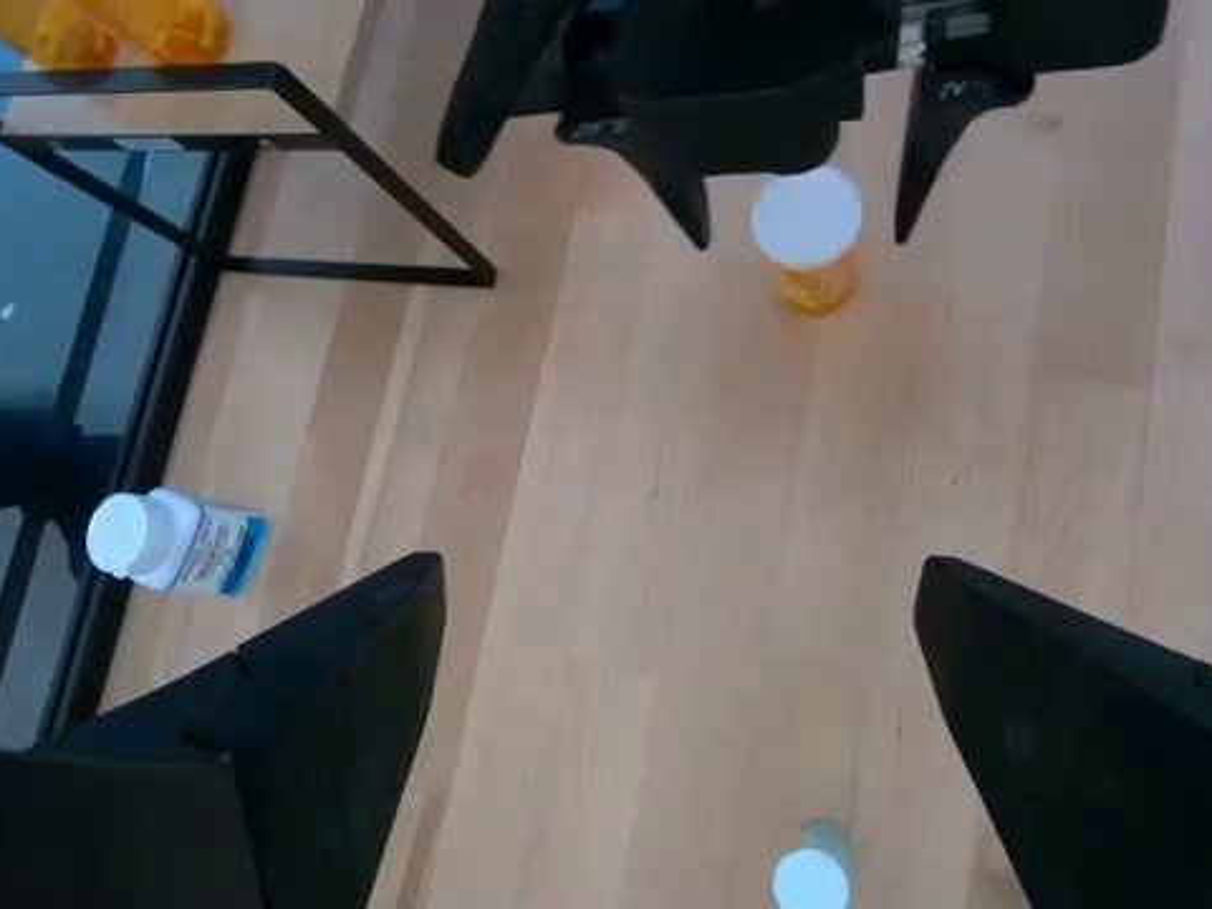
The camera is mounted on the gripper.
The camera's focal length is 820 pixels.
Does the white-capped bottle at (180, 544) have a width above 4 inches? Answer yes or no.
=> No
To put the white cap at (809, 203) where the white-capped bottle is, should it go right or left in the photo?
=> left
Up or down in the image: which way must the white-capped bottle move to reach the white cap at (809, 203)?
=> up
